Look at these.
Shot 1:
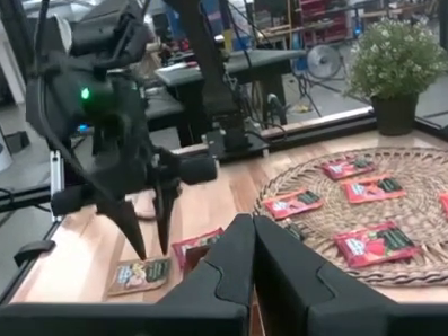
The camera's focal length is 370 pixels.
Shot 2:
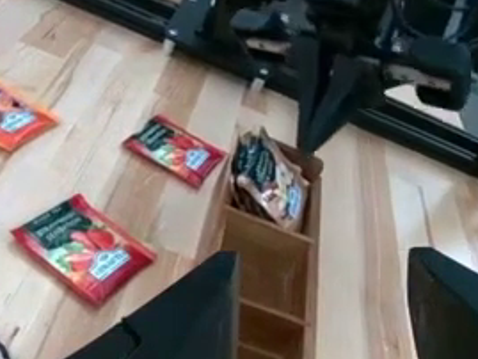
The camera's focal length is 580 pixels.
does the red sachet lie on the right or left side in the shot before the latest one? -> right
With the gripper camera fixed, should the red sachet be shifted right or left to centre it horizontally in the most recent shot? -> right
